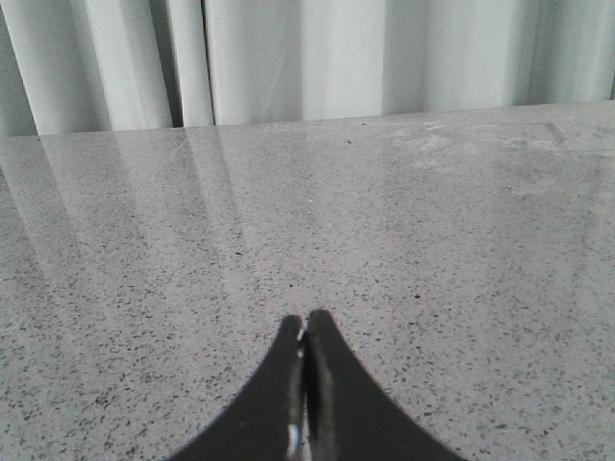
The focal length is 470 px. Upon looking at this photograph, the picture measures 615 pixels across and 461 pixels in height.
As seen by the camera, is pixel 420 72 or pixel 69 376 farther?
pixel 420 72

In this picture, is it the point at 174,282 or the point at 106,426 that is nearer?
the point at 106,426

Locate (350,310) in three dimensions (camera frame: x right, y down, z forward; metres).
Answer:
(0.026, 0.051, 0.263)

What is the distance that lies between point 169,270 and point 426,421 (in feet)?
0.628

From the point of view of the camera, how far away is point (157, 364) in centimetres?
23.6

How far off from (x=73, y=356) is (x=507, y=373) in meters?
0.212

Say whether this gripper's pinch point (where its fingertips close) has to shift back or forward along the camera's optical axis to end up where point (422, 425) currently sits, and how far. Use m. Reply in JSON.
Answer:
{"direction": "forward", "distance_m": 0.077}

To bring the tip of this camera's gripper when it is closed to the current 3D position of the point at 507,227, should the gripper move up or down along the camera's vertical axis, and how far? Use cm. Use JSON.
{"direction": "up", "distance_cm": 2.6}

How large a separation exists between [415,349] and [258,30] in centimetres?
49.7

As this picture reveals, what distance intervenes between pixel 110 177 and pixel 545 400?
17.33 inches

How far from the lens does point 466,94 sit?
0.635 meters

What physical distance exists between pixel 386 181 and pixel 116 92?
0.422 metres

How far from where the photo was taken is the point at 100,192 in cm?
45.8

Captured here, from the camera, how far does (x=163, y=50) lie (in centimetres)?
63.6

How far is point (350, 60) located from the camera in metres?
0.618

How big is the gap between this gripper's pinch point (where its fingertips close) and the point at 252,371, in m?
0.121

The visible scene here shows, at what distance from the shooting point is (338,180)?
44.3 centimetres

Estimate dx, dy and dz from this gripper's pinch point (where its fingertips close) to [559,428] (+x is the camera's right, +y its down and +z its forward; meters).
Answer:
(0.097, 0.050, 0.070)

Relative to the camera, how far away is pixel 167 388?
0.724 feet

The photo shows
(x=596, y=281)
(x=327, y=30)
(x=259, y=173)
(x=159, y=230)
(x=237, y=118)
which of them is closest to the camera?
(x=596, y=281)

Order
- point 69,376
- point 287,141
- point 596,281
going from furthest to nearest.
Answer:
point 287,141
point 596,281
point 69,376

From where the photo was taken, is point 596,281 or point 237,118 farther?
point 237,118

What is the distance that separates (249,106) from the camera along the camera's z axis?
653 millimetres

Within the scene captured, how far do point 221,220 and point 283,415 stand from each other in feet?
1.046

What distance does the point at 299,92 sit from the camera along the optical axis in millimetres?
648

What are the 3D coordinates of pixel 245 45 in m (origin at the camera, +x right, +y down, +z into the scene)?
(-0.076, -0.225, 0.615)

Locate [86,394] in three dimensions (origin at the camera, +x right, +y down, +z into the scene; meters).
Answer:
(-0.101, 0.081, 0.222)
